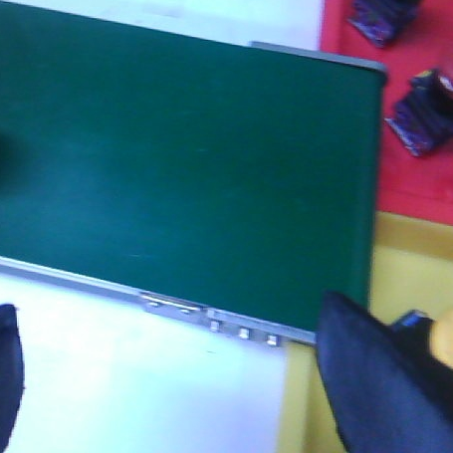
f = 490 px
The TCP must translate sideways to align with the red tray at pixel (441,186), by 17.9 centimetres to the right.
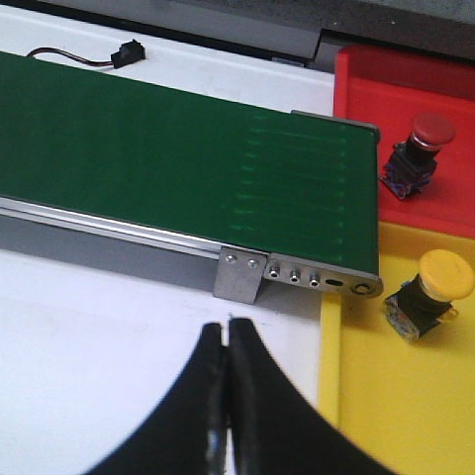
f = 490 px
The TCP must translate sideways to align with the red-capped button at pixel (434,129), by 17.3 centimetres to the right.
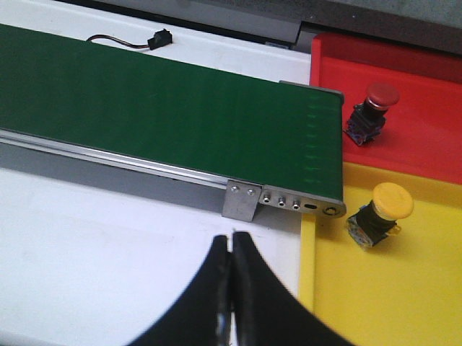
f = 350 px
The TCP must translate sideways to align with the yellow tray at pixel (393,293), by 15.8 centimetres to the right.
